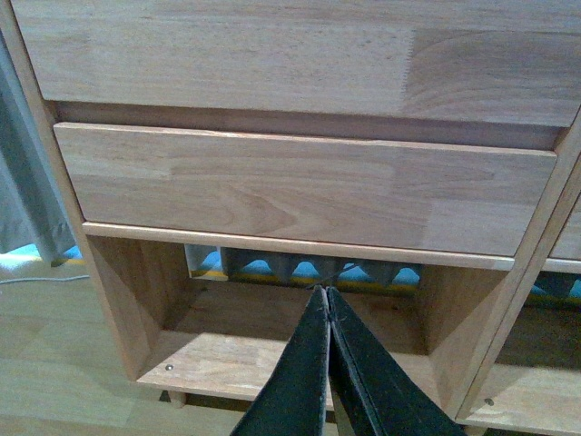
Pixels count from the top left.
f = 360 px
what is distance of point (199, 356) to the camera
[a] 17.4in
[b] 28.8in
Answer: [b]
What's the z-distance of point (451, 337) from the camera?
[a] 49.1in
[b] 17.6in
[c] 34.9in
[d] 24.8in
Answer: [d]
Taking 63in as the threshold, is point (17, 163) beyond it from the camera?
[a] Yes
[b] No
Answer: [b]
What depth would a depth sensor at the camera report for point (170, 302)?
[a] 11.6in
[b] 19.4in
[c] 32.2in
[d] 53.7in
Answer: [c]
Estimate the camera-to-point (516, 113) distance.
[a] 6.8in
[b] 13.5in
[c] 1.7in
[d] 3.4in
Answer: [b]
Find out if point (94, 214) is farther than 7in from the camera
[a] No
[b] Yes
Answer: [b]
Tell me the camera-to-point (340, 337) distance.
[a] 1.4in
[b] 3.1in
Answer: [b]
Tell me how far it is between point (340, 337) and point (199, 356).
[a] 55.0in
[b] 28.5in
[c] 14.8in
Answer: [b]
